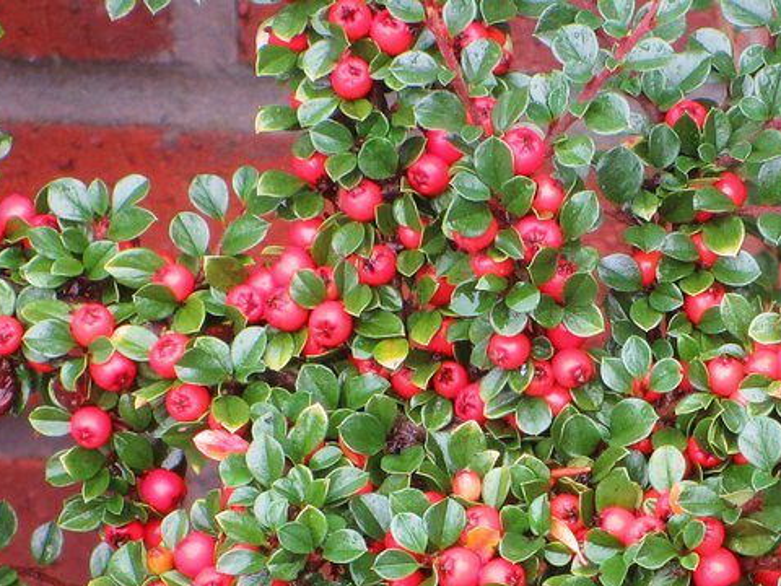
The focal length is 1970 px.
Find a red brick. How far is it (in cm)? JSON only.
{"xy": [129, 158], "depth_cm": 48.3}
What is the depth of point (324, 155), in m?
0.403
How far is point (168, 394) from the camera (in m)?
0.391
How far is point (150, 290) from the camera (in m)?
0.395
